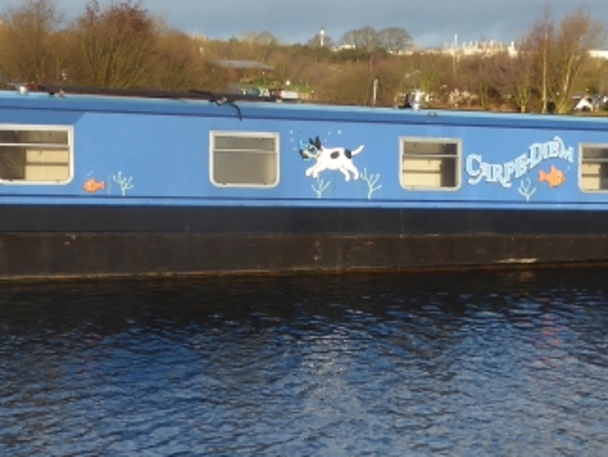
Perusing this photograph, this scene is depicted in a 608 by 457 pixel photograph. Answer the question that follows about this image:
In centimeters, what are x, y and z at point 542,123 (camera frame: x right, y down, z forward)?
(385, -169, 2075)

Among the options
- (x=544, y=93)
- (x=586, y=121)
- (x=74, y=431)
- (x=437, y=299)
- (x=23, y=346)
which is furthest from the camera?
(x=544, y=93)

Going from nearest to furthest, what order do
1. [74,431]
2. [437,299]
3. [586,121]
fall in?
[74,431]
[437,299]
[586,121]

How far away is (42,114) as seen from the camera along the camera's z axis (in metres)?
17.7

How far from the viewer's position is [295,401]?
12212 mm

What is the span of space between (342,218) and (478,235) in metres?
2.34

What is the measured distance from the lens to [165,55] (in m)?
52.2

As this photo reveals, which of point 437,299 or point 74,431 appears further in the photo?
point 437,299

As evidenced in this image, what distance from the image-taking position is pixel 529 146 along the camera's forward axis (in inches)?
813

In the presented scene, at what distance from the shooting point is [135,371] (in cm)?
1308

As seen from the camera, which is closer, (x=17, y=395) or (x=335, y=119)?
(x=17, y=395)

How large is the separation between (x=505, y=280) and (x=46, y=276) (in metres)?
7.00

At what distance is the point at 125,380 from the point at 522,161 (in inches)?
387

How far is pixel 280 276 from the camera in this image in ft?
62.2

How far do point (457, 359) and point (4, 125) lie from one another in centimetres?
724

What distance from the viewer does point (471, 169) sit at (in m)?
20.3

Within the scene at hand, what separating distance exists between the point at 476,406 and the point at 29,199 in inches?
307

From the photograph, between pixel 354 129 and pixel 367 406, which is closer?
pixel 367 406

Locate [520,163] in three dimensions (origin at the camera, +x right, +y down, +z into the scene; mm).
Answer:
(3455, -1040, 20569)

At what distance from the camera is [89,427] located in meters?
11.0

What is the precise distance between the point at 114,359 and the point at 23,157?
5.15 m

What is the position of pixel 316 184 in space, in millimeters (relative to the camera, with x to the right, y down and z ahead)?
(181, -667, 19277)

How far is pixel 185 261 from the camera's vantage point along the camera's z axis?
1831 centimetres
